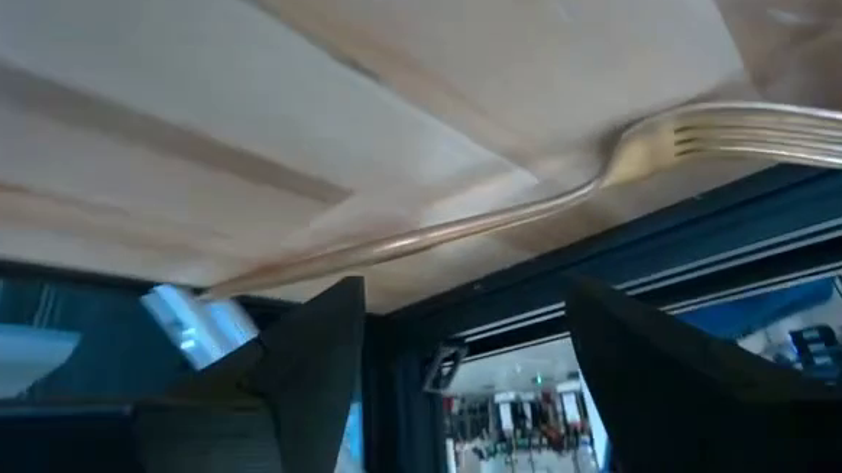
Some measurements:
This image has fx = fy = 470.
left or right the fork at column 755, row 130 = Right
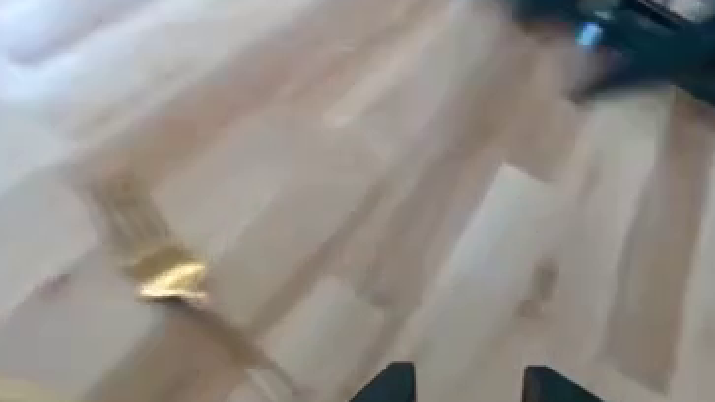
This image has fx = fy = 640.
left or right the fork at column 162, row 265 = Left
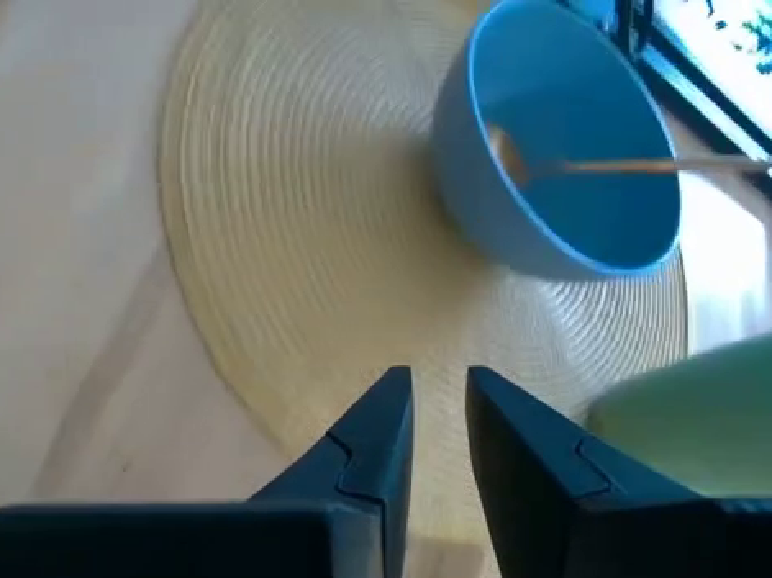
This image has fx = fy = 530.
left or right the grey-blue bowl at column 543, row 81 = Right
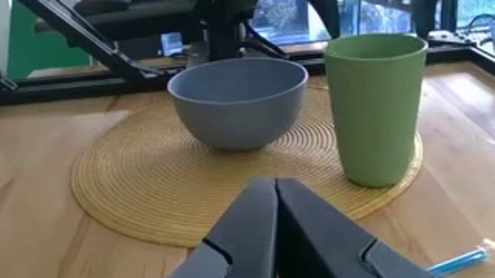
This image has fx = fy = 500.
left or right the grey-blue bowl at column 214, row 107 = Left
